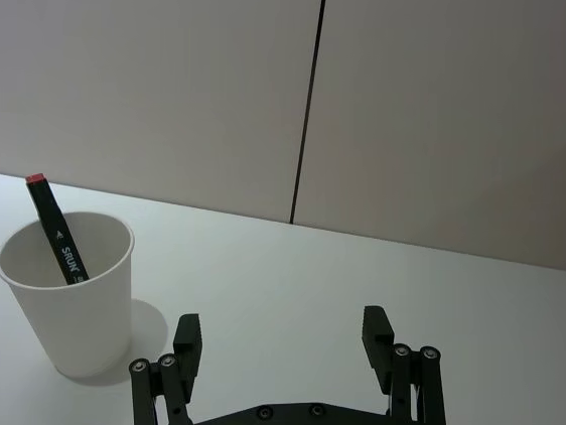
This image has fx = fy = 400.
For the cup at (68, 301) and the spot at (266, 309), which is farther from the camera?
The spot at (266, 309)
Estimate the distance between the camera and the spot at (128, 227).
Approximately 30.4 cm
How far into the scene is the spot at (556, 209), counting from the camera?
Approximately 47.2 cm
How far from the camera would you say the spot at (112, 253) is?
Approximately 32.5 cm
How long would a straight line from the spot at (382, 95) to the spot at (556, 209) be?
Approximately 25.3 cm
